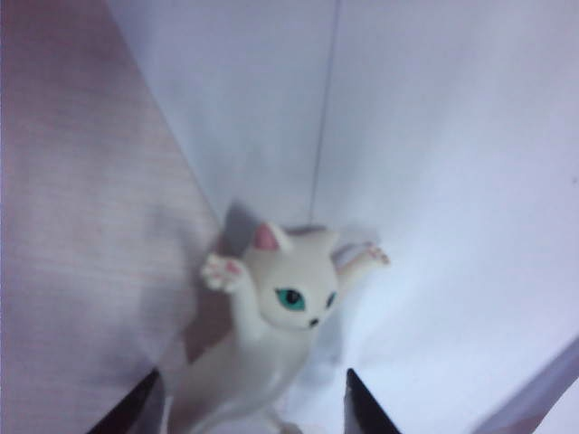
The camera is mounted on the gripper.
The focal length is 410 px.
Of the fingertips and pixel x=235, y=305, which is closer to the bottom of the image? The fingertips are nearer the bottom of the image than pixel x=235, y=305.
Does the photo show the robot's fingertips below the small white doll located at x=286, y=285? Yes.
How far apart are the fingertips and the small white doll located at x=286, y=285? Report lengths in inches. Looks like 1.4 inches.
